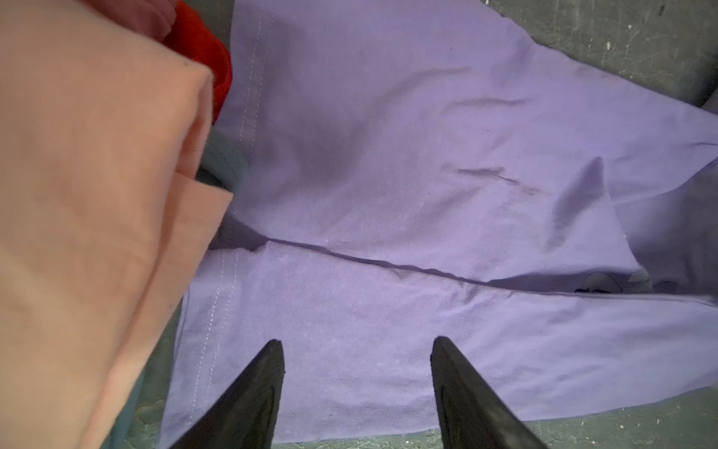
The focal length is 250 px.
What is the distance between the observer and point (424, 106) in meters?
0.17

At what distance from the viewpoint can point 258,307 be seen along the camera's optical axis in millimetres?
160

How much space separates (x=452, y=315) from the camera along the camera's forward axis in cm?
19.6

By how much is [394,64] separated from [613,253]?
0.25 meters

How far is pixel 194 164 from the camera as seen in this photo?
8.9 cm

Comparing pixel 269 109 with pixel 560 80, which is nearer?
pixel 269 109

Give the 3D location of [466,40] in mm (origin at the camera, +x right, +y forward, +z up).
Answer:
(74, 174, 112)

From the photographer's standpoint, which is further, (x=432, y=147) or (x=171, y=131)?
(x=432, y=147)

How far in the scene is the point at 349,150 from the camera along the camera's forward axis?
164mm

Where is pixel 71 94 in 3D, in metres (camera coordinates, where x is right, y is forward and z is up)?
(-0.074, 0.065, 0.029)

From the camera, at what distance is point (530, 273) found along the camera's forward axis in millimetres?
208

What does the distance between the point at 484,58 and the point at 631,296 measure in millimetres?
249

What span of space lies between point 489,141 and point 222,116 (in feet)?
0.59

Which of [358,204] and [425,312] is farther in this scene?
[425,312]

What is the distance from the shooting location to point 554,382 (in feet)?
0.76

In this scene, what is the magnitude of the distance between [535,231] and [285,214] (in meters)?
0.20

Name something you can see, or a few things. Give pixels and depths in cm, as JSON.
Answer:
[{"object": "lavender cloth", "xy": [388, 175], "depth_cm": 17.2}, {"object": "salmon t-shirt", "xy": [77, 194], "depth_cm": 7.2}]

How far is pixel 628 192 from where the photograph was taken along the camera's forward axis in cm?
22.3
